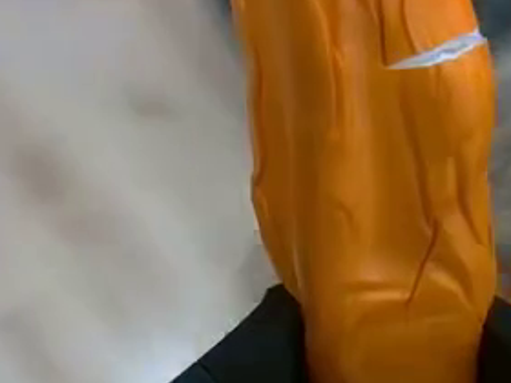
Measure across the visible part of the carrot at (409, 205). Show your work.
Actual span ≈ 3.8 cm
Endpoints: (258, 224), (492, 196)
Apparent span = √((492 - 258)² + (224 - 196)²) = 236 px
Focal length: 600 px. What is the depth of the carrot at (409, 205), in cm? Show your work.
Distance from the camera = focal length × actual span / apparent span = 600 × 3.8 / 236 = 9.7 cm
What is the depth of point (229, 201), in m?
0.318
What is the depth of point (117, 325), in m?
0.303
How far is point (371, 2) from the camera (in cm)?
8.3
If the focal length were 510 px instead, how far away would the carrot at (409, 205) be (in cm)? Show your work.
Distance from the camera = focal length × actual span / apparent span = 510 × 3.8 / 236 = 8.2 cm
